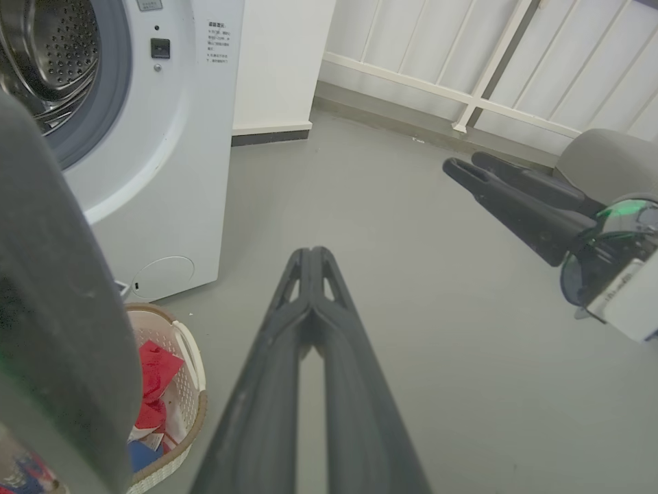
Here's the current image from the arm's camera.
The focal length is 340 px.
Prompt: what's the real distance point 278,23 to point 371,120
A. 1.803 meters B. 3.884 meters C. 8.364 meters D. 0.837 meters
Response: D

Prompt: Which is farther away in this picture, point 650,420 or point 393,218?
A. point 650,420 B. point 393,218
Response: B

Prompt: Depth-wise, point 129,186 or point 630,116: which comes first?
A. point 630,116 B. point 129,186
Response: B

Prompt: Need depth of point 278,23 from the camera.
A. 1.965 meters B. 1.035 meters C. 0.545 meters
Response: B

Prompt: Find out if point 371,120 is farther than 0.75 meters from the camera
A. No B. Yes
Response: B

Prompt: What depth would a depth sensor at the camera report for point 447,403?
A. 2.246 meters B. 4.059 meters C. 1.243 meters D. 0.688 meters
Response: D

